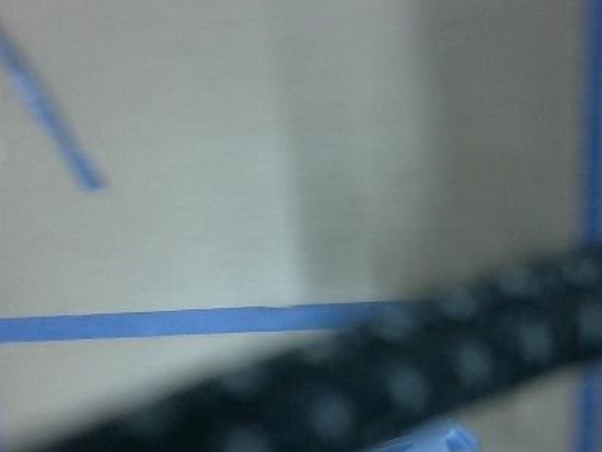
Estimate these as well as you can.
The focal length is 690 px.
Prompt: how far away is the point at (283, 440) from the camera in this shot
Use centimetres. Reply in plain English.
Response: Its depth is about 13.2cm.

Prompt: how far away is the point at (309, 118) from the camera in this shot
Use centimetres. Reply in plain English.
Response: Its depth is about 26.7cm.

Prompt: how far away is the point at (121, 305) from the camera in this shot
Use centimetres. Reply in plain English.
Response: Its depth is about 28.4cm.

